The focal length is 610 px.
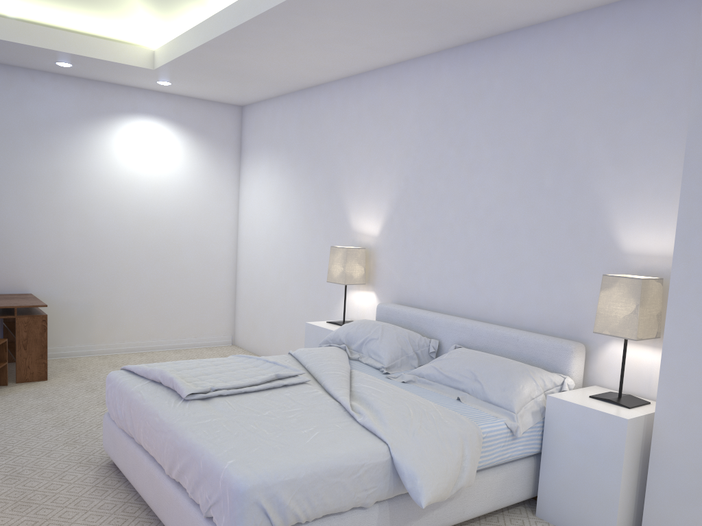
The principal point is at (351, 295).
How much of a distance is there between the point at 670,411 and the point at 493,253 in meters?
1.41

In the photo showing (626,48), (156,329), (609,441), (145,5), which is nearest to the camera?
(609,441)

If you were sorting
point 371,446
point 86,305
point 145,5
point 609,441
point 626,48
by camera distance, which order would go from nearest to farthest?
point 371,446
point 609,441
point 626,48
point 145,5
point 86,305

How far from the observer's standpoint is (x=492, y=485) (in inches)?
109

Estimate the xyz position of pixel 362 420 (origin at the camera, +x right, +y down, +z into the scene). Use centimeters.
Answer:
(5, 52, 253)

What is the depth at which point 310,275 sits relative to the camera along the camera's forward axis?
208 inches

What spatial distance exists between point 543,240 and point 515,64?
103cm

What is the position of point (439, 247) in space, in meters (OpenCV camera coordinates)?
(0.58, -0.32, 3.99)

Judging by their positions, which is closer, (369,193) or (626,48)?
(626,48)

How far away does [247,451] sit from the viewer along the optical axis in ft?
7.18

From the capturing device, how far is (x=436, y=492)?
2265mm

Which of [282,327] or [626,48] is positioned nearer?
[626,48]

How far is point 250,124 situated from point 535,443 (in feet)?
14.7

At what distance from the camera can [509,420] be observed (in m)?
2.77

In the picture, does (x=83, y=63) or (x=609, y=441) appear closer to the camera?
(x=609, y=441)

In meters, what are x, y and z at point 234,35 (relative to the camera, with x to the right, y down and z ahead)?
(-0.74, -1.66, 3.87)

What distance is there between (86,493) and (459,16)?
10.2 feet

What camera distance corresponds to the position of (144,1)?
14.7ft

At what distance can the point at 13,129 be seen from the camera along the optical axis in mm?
5082

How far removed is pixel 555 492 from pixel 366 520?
103 centimetres

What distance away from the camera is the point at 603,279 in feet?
9.10

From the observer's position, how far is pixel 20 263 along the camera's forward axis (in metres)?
5.24

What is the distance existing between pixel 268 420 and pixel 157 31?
12.1ft
